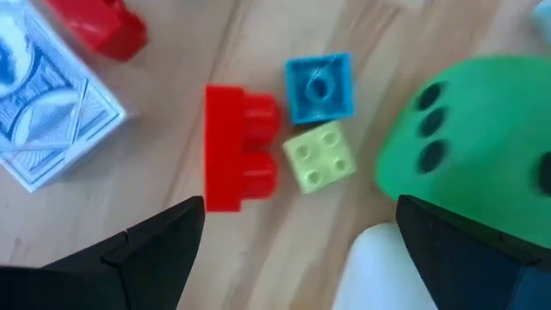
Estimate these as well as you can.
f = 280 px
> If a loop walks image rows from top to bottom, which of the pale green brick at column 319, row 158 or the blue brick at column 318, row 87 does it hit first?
The blue brick.
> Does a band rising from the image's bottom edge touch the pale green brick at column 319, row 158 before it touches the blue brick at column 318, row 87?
Yes.
